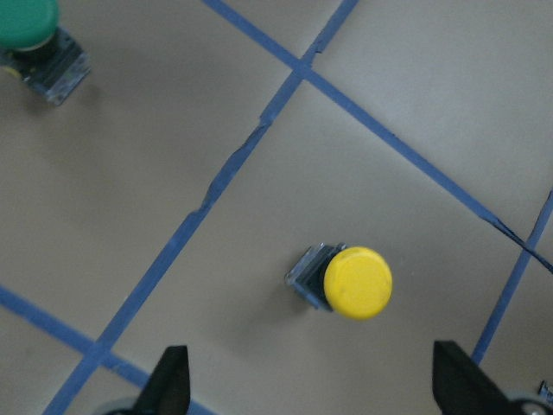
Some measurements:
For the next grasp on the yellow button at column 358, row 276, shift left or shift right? right
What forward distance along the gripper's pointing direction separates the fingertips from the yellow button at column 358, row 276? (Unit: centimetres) 5.4 cm
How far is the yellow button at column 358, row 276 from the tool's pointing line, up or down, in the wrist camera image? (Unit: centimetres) 1.7 cm up
